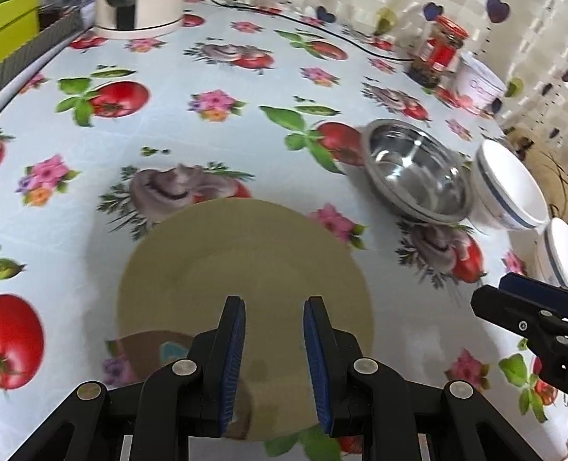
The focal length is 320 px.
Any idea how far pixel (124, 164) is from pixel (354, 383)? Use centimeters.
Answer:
approx. 24.0 cm
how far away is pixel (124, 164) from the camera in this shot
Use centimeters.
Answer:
approx. 23.6 cm
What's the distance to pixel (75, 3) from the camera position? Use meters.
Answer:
approx. 0.372 m
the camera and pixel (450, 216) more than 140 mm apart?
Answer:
yes
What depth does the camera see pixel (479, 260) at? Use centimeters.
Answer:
approx. 28.8 cm
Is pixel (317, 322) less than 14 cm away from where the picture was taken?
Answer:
yes
